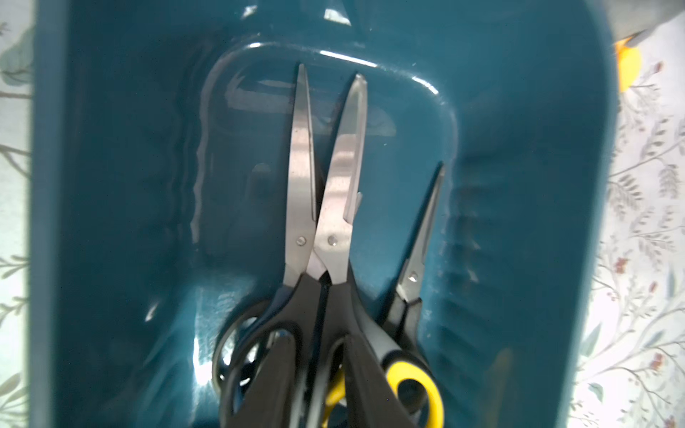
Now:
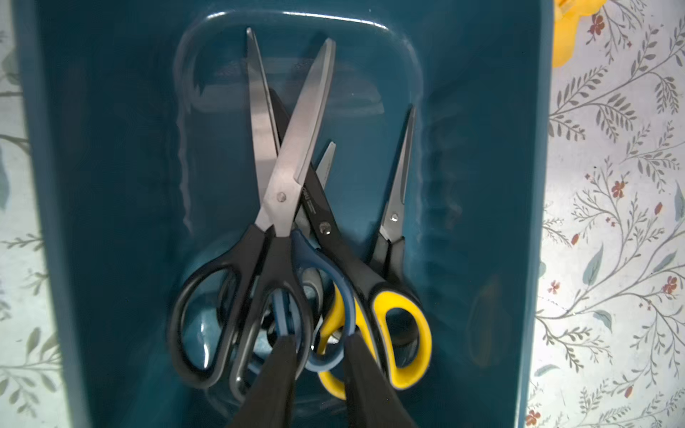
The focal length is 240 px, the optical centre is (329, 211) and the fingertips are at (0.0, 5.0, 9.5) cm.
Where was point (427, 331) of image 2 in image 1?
[439, 407]
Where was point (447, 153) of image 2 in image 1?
[474, 221]
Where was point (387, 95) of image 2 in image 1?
[417, 150]
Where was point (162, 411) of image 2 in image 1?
out of view
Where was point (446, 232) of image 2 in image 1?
[464, 299]
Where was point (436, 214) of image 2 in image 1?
[455, 278]
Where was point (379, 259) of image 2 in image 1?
[393, 320]
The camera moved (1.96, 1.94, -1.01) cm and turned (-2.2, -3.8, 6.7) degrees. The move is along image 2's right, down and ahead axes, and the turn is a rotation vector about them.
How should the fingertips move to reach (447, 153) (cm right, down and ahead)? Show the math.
In image 1: (474, 221)
Lens distortion: small
Without the rotation = (474, 221) rotated by (2.2, 3.8, -6.7) degrees = (496, 193)
Parallax in x = 496 - 447 = 49 px
Pixels from centre = 496 - 329 = 167 px
Depth = (focal length * move right - pixels from centre * move ahead) / parallax = (240 * 1.96 - 167 * (-1.01)) / 49 = (470.4 - (-168.67)) / 49 = 639.07 / 49 = 13.0 cm
Right of the camera: about 6.4 cm
Down from the camera: about -2.9 cm
Offset = (right, down, depth) - fingertips = (6.4, -2.9, 13.0) - (0.0, 5.0, 9.5) = (6.4, -7.9, 3.5) cm
Is that point where the fingertips would close? no
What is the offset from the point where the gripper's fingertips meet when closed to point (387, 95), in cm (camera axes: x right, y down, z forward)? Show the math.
In image 1: (417, 150)
Lens distortion: small
Without the rotation = (417, 150) rotated by (2.2, 3.8, -6.7) degrees = (428, 127)
Parallax in x = 428 - 387 = 41 px
Pixels from centre = 428 - 329 = 99 px
Depth = (focal length * move right - pixels from centre * move ahead) / parallax = (240 * 1.96 - 99 * (-1.01)) / 41 = (470.4 - (-99.99)) / 41 = 570.39 / 41 = 13.9 cm
Right of the camera: about 3.4 cm
Down from the camera: about -6.3 cm
Offset = (right, down, depth) - fingertips = (3.4, -6.3, 13.9) - (0.0, 5.0, 9.5) = (3.4, -11.3, 4.4) cm
Is that point where the fingertips would close? no
